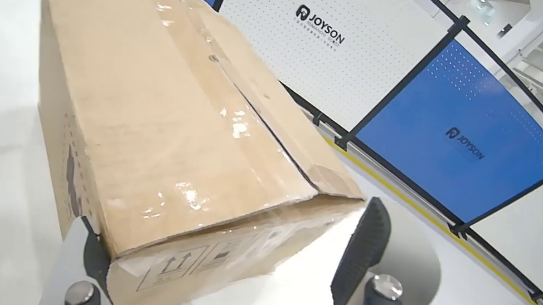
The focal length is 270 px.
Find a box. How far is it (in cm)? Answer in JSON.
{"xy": [189, 157], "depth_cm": 15.6}
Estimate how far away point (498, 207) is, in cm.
235.3
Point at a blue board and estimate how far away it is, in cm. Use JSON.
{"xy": [454, 131], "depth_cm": 210.1}
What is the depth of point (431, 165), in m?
2.339
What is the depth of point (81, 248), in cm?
9.8
